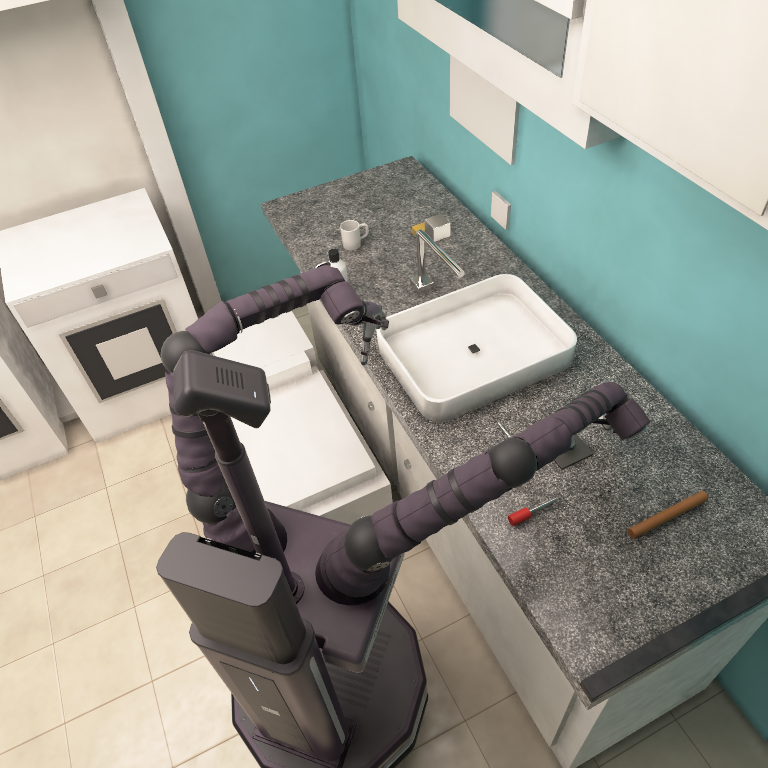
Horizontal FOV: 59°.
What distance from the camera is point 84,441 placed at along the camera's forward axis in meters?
3.082

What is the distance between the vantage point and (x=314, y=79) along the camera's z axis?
3050 millimetres

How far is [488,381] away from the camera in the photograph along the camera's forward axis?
1.829 metres

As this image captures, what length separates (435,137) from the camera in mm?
2621

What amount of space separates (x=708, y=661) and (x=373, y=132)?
2.553 metres

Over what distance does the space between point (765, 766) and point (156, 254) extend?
105.36 inches

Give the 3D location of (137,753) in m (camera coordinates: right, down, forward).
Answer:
(-0.803, 1.203, 2.191)

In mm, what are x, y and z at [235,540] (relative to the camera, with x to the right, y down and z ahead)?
(-340, 359, 1542)

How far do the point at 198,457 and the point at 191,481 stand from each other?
0.198 ft

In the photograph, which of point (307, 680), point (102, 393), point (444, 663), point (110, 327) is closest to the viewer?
point (307, 680)

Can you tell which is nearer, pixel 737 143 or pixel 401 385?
pixel 737 143

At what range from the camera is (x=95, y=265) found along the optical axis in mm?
2551

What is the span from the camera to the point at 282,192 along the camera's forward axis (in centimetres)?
336.0

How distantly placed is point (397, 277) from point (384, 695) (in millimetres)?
1325

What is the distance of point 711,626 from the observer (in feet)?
4.651

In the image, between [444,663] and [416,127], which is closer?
[444,663]

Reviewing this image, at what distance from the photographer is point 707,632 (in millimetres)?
1411

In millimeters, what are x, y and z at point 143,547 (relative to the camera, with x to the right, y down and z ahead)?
(-963, 655, 2695)

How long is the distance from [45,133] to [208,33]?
0.764m

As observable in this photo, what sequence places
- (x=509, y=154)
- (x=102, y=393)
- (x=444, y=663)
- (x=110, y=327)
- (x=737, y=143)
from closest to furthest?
(x=737, y=143), (x=509, y=154), (x=444, y=663), (x=110, y=327), (x=102, y=393)

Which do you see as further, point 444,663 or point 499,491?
point 444,663

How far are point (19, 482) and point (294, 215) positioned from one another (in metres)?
1.696

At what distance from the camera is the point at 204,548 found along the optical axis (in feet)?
4.064
